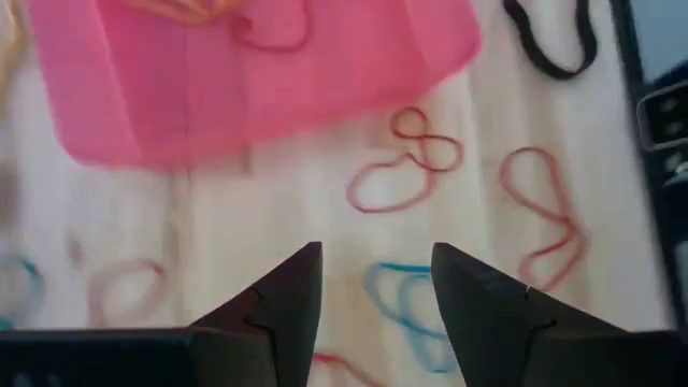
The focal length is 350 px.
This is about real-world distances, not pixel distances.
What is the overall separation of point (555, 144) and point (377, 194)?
0.155 m

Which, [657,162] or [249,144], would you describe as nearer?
[249,144]

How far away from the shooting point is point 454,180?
273 mm

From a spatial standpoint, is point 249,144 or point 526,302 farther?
point 249,144

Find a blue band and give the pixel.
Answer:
(403, 301)

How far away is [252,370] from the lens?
0.163ft

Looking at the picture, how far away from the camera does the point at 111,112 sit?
24.8cm

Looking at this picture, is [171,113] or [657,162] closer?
[171,113]

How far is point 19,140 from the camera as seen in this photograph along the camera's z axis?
0.245 metres

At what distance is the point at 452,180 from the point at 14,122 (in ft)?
1.062

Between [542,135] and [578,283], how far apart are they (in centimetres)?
12.2

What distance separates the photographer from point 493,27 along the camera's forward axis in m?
0.290

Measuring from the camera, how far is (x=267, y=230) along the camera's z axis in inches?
10.09

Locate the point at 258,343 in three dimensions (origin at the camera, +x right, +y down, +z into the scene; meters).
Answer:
(-0.013, 0.022, 0.052)

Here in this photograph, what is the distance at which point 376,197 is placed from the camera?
0.266m

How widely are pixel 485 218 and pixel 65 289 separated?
310 millimetres

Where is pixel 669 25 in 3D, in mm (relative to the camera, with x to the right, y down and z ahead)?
(279, -149, 299)

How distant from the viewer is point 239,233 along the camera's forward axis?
254mm
